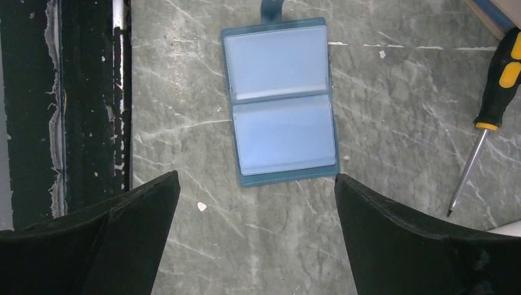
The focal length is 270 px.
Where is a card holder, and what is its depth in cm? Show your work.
Position in the image: (277, 69)
Endpoints: (230, 96), (330, 84)
Apparent size = √((330 − 230)² + (96 − 84)²) = 101 px
Real size ≈ 10.1 cm
Distance = focal length × real size / apparent size = 270 × 10.1 / 101 = 27.0 cm
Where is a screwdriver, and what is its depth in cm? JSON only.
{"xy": [504, 78], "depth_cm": 25.5}
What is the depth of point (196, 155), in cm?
27.7
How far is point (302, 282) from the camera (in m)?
0.291
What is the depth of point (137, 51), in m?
0.268
